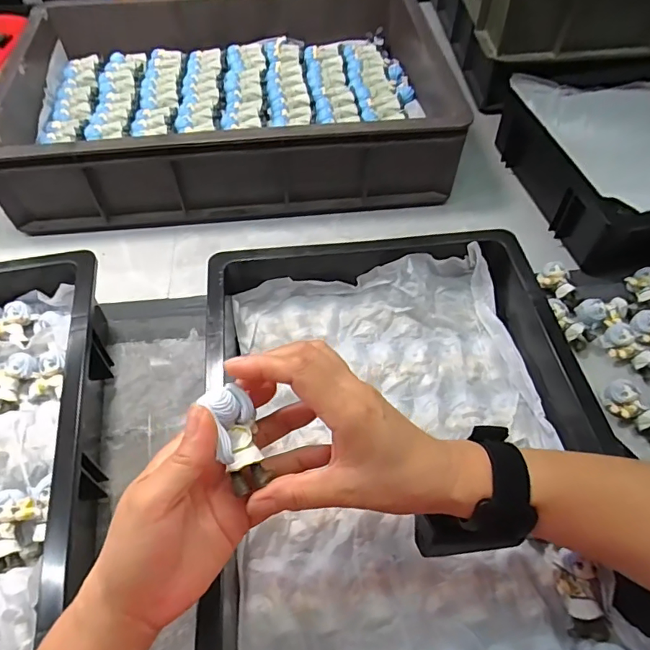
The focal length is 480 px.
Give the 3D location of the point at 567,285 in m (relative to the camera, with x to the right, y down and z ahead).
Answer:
(0.250, -0.040, 0.505)

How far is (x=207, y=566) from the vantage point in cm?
25.6

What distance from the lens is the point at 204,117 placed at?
648 millimetres

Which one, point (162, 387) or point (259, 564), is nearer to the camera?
point (259, 564)

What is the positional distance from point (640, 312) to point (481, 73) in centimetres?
44.0

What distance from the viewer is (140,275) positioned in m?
0.556

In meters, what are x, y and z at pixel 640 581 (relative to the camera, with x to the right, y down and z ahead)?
(0.180, 0.146, 0.270)

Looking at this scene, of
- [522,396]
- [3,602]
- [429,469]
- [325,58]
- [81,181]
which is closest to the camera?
[429,469]

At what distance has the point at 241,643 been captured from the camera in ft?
1.010

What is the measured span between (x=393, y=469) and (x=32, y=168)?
19.98 inches

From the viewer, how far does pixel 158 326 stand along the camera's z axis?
0.514m

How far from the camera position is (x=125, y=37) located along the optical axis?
0.732 m

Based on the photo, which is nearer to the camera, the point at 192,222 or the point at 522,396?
the point at 522,396

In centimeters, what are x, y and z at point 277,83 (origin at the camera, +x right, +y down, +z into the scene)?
(-6.7, -33.5, 68.8)

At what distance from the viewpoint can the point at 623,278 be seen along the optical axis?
0.510 m

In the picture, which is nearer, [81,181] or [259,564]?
[259,564]

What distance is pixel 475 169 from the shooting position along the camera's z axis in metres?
0.647

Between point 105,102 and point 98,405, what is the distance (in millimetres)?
444

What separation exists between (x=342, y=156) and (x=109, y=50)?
433 mm

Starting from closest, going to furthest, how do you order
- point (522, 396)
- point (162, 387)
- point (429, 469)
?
point (429, 469), point (522, 396), point (162, 387)

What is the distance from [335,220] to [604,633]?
48.9 cm

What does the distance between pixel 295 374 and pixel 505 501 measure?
5.64 inches

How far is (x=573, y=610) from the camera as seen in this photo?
1.063 feet
